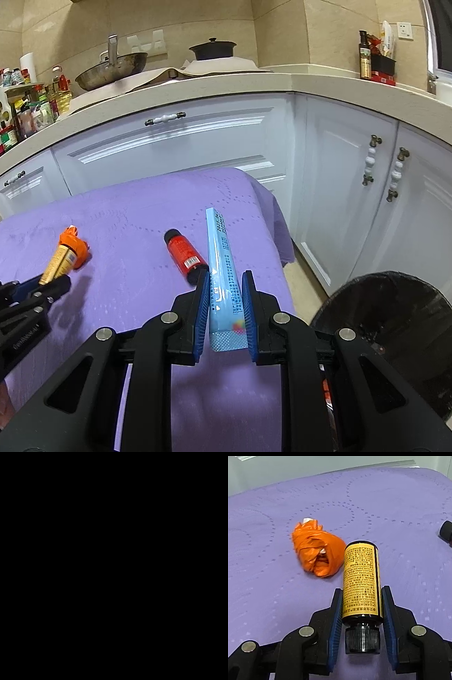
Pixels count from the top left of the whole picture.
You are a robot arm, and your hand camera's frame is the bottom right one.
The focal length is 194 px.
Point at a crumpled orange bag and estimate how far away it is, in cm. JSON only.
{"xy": [317, 550], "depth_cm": 15.8}
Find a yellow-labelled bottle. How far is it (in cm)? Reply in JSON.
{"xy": [361, 580], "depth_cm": 11.0}
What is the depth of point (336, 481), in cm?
30.4
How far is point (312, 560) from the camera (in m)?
0.16
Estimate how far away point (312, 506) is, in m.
0.26
